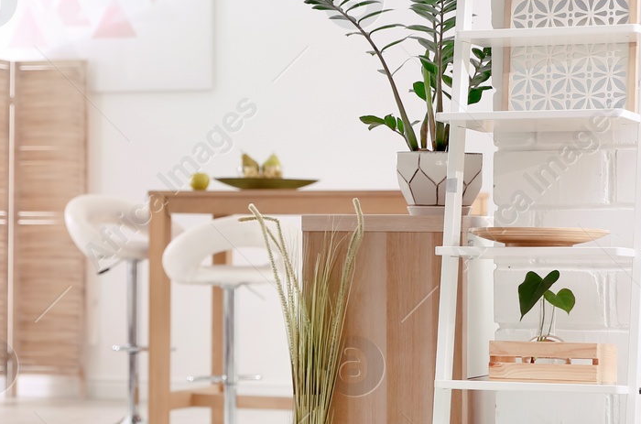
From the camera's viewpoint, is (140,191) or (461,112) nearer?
(461,112)

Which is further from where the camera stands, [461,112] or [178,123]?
[178,123]

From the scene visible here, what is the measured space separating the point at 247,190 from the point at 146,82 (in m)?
1.73

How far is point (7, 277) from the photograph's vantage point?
7531mm

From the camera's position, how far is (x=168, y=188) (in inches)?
298

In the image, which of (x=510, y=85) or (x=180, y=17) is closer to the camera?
(x=510, y=85)

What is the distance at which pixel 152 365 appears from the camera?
20.0 feet

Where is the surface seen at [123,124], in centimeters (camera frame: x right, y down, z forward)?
(-95, -42, 759)

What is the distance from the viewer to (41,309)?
7507 mm

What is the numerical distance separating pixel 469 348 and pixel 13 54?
4.81 meters

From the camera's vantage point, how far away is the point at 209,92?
295 inches

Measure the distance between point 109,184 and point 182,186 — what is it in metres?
0.37

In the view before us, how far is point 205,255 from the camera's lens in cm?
575

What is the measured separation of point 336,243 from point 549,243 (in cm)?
52

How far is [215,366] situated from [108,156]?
1335 mm

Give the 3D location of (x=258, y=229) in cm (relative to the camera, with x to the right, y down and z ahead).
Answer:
(-22, 6, 561)

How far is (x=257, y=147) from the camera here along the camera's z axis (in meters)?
7.40

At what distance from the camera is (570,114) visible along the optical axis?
3071 millimetres

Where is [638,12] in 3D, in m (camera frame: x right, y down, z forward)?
(0.65, -0.41, 3.32)

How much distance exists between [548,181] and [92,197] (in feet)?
10.6

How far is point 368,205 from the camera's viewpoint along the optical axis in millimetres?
5694
